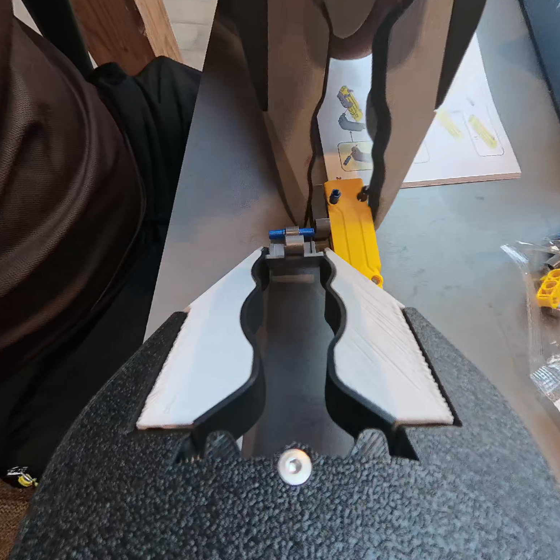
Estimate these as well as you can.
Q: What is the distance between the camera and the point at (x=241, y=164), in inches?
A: 7.5 in
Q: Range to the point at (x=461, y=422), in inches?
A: 2.4 in
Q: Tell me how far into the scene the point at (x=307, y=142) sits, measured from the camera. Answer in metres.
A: 0.136 m
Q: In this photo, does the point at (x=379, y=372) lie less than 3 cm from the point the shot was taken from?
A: No
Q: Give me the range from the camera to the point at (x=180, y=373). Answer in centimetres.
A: 7.5 cm
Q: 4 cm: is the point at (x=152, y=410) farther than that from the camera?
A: Yes
